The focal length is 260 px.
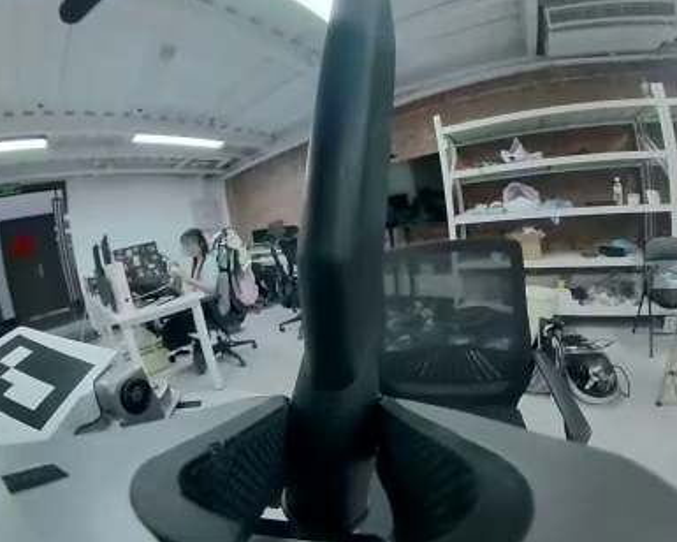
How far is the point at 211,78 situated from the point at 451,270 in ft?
10.679

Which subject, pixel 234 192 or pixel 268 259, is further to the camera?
pixel 234 192

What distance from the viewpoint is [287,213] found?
4.691 metres

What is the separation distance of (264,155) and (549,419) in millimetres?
5258

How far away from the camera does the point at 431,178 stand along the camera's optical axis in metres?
2.708

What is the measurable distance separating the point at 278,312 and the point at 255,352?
1317mm

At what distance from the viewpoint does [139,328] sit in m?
2.405

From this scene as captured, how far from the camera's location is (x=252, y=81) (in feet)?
8.983

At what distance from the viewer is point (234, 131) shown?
4.003 meters

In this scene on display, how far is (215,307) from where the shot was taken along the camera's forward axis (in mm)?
2195

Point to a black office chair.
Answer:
[458, 326]

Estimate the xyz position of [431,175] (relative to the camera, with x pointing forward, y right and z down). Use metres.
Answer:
(2.695, 1.002, -1.028)

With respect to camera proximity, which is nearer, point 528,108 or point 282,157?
point 528,108

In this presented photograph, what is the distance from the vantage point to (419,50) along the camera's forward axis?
244.3cm

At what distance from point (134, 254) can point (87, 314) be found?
387.9 centimetres

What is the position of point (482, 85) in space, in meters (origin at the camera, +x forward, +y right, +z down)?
(2.546, 1.697, -2.172)

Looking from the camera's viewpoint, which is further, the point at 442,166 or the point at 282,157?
the point at 282,157

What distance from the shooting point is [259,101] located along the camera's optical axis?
3234 millimetres
